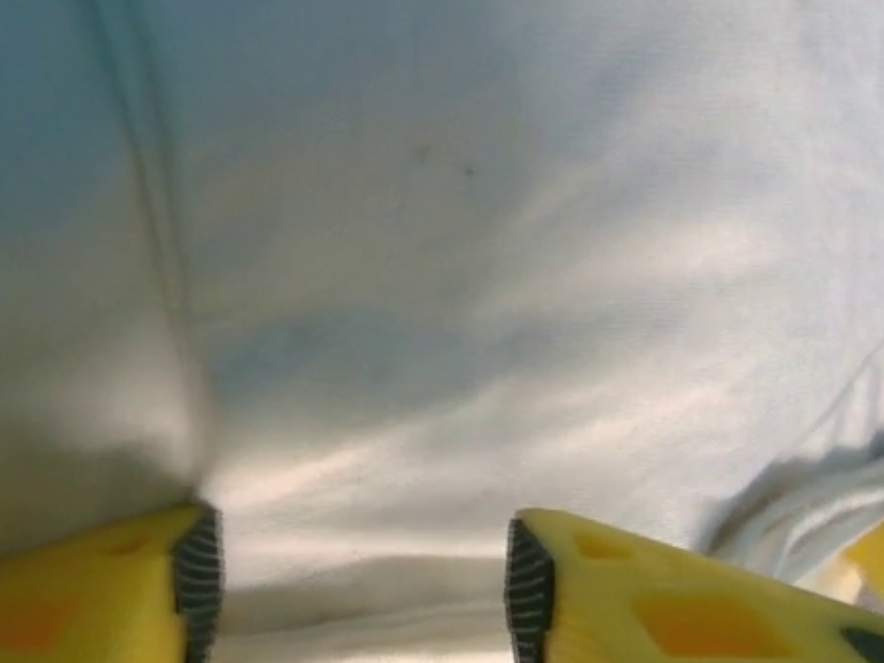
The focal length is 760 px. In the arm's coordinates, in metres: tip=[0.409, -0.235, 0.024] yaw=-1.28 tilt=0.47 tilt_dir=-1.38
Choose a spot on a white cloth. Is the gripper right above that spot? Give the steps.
White cloth: at (516, 144)
Going straight down, the gripper lands at: (322, 490)
Gap right in the picture ≈ 0.025 m
Gap up in the picture ≈ 0.046 m
Picture right, in the arm's axes = (cos(yaw), sin(yaw)) = (cos(-1.28), sin(-1.28)) = (0.287, -0.958)
Picture up, in the arm's axes = (-sin(yaw), cos(yaw)) = (0.958, 0.287)
Move = gap right × picture right + gap up × picture up = 0.025 × (0.287, -0.958) + 0.046 × (0.958, 0.287) = (0.051, -0.011) m
Target = tip + move = (0.409, -0.235) + (0.051, -0.011) = (0.460, -0.246) m
Length of the move = √(0.051² + (-0.011)²) = 0.052 m
Lined up (within 0.02 m)? 0.052 ≥ 0.02, so no
